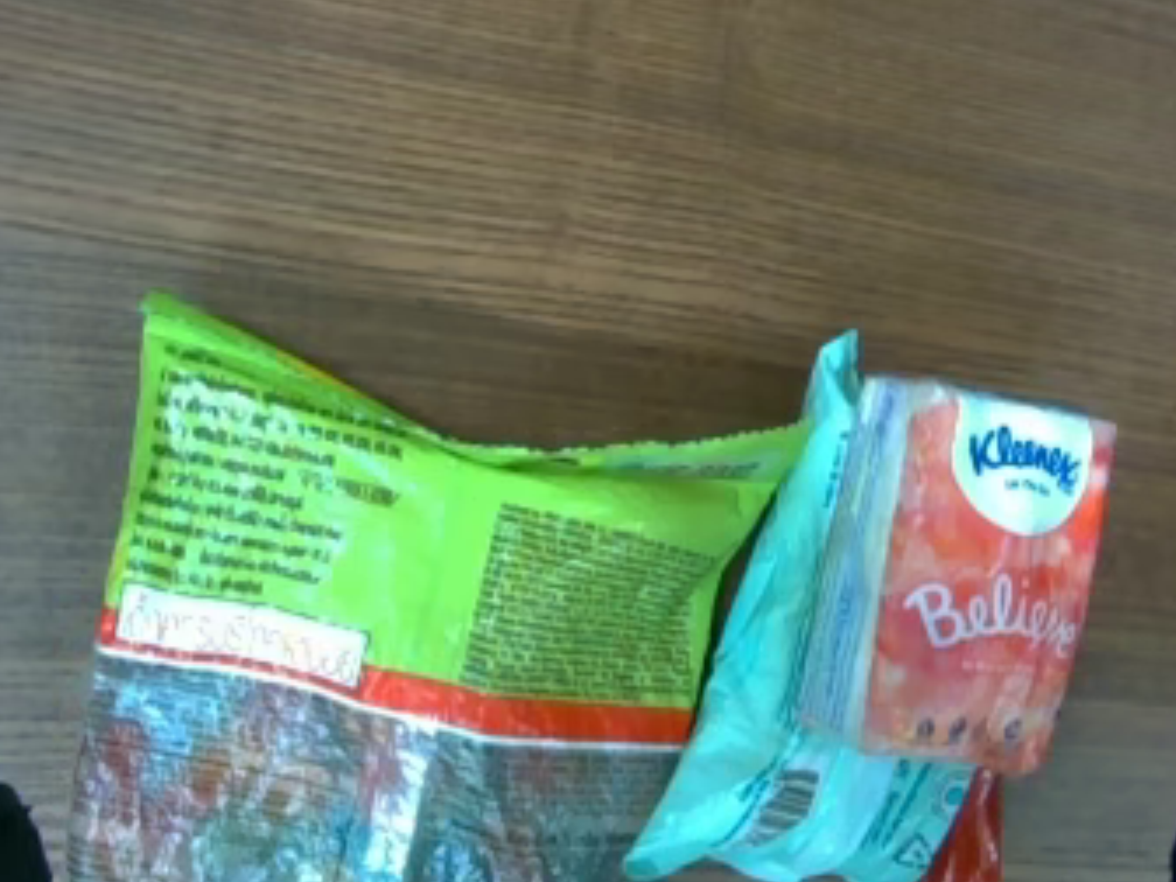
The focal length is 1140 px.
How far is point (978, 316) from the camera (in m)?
0.295
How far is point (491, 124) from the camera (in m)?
0.260
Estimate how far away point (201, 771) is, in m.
0.230
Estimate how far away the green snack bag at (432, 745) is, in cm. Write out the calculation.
True span ≈ 12.0 cm
Endpoints: (93, 684), (661, 786)
Span in the image = √((661 − 93)² + (786 − 684)²) = 577 px
Distance = focal length × true span / span in the image = 1140 × 12.0 / 577 = 23.7 cm
